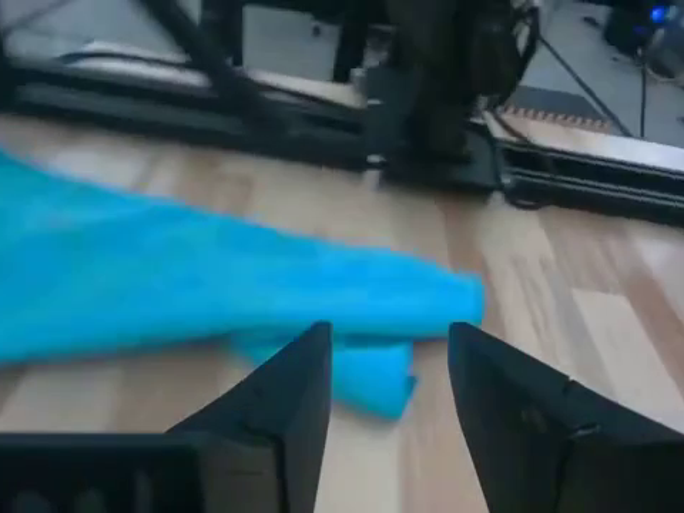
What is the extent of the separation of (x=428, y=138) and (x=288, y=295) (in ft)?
0.66

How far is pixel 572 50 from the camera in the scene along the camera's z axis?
3790 mm

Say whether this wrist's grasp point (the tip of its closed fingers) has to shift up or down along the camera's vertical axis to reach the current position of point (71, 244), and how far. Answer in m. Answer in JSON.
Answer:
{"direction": "up", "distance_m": 0.026}

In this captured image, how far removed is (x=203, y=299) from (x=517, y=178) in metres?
0.29

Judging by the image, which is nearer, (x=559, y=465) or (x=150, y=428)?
(x=559, y=465)

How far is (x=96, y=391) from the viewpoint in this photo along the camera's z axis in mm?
214

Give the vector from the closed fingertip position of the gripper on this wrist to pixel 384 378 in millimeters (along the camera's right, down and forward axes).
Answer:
(9, 40, 115)

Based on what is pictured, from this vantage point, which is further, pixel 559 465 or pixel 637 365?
pixel 637 365

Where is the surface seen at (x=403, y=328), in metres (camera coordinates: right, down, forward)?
(0.033, 0.039, 0.248)

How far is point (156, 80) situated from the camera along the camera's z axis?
39.9cm

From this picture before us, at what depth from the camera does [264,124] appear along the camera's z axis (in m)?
0.38

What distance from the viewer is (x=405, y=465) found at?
212 millimetres

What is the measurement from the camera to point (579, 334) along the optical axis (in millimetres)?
294

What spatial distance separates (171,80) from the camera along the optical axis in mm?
404

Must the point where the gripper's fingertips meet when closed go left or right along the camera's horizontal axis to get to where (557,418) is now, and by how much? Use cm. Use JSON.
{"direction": "right", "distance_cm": 1.7}

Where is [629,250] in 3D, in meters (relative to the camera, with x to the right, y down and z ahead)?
(0.237, -0.005, 0.376)

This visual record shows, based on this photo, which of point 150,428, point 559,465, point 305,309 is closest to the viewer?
point 559,465

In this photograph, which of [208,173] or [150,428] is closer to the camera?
[150,428]

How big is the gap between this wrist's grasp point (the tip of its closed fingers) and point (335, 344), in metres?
0.13

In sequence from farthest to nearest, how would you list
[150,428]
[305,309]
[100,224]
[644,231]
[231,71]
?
[644,231] > [231,71] > [100,224] > [305,309] > [150,428]

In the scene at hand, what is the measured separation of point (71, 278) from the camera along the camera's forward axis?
0.753ft

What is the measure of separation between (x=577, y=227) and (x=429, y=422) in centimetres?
24.7

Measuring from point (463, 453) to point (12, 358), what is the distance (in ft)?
0.69

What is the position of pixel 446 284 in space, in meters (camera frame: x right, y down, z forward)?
(0.061, 0.016, 0.267)

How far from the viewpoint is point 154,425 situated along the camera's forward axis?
8.13 inches

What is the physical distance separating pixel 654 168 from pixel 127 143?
0.49 metres

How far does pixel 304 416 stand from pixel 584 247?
361 millimetres
